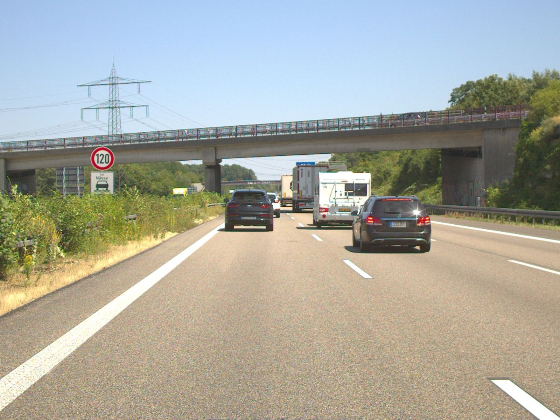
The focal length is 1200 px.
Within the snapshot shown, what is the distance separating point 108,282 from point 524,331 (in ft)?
29.0

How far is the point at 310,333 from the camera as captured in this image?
13.0 m

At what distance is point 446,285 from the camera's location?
65.2 feet

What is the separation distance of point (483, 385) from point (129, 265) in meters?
15.9

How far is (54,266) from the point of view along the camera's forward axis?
77.9 ft

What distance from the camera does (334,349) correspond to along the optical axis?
1173 cm

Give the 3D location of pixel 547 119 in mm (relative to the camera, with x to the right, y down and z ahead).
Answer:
(16899, -5691, 75937)

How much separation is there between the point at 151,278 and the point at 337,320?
7.23 meters

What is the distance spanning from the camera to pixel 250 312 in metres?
15.4

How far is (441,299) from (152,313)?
15.3ft

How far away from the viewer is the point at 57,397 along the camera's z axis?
29.5 feet

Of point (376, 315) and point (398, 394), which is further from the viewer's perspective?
point (376, 315)

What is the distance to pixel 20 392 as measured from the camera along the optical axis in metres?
9.10

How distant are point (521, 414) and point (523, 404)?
335mm

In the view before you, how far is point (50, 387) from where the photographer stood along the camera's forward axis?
927 cm

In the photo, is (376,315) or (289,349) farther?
(376,315)

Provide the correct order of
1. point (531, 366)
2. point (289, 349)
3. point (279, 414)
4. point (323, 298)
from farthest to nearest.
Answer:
point (323, 298)
point (289, 349)
point (531, 366)
point (279, 414)

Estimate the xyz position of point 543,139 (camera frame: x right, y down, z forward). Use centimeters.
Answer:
(1619, -433, 7387)

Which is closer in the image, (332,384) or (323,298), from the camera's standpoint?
(332,384)

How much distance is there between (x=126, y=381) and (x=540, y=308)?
7.96 meters

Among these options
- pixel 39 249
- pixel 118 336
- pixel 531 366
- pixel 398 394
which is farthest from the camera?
pixel 39 249

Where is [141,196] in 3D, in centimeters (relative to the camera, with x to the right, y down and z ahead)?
(-522, -51, 4530)

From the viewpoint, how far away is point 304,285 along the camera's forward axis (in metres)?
19.8
